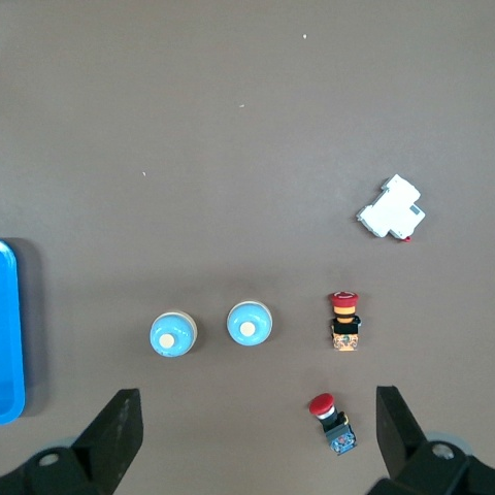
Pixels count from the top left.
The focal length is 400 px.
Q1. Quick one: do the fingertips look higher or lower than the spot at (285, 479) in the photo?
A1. higher

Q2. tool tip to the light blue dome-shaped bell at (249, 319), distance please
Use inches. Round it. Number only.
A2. 15

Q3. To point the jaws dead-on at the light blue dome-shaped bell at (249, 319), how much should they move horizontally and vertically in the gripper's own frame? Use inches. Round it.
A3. 1 to the left, 3 down

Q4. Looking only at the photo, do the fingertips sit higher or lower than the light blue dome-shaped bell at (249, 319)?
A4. lower

